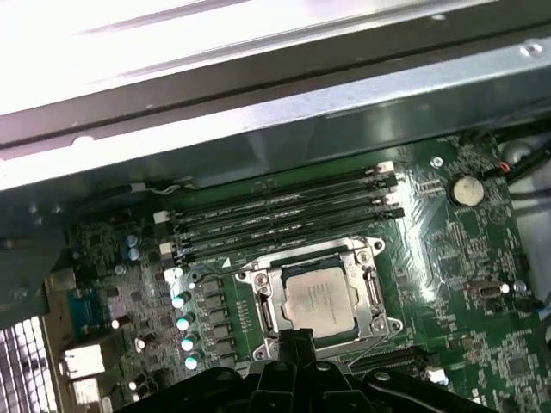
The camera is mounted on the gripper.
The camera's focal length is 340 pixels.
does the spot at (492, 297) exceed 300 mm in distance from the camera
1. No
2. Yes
1
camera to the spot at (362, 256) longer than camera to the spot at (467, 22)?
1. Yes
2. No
1
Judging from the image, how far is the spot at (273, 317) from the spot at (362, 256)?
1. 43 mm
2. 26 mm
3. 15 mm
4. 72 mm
4
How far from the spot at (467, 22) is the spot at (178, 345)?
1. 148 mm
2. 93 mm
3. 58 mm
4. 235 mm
4
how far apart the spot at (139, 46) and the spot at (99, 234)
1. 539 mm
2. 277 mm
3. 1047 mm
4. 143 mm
4
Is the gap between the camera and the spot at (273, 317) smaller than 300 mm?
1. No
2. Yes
2
